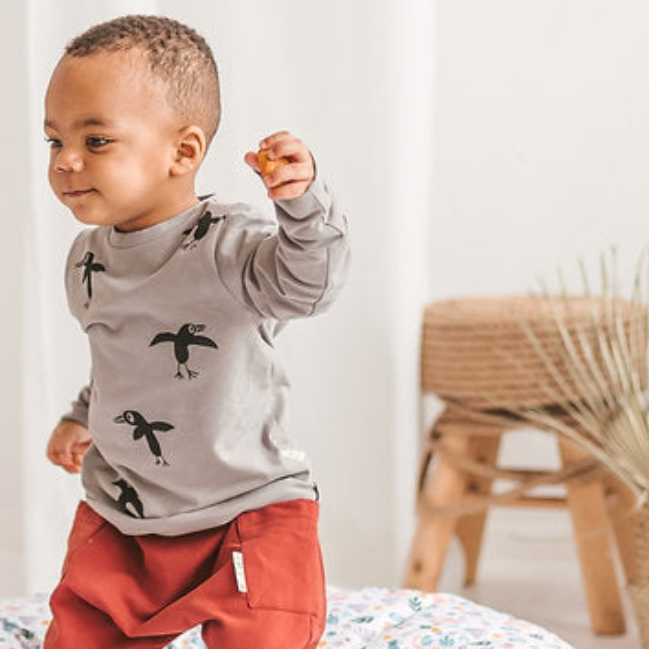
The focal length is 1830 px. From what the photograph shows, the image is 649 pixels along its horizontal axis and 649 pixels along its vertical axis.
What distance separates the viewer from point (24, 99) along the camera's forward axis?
3.33 meters

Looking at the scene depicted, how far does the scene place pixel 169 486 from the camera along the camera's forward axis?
1790 mm

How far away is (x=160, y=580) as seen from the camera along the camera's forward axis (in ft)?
5.99

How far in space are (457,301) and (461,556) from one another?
0.50m

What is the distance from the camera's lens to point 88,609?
1837 millimetres

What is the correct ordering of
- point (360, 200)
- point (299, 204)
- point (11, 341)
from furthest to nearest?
point (11, 341) > point (360, 200) > point (299, 204)

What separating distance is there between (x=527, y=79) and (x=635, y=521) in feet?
2.74

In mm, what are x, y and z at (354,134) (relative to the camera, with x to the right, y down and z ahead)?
(44, -284, 2768)

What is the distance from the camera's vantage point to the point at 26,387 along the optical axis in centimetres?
288

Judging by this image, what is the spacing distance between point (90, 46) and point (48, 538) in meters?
1.37

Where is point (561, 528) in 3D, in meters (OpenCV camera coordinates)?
(0.41, 0.36, 3.22)

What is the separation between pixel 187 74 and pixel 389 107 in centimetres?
105

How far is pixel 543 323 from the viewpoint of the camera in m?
2.70

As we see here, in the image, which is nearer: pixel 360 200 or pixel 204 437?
pixel 204 437

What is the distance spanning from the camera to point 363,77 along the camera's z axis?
9.04 ft

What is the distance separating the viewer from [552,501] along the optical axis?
112 inches

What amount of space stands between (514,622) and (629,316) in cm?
73

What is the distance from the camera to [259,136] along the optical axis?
9.14 feet

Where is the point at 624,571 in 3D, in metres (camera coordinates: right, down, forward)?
(0.46, 0.38, 2.82)

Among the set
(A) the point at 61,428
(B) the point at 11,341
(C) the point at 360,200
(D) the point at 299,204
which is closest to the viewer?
(D) the point at 299,204

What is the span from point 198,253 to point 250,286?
65 mm

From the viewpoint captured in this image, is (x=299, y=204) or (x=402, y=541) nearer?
(x=299, y=204)
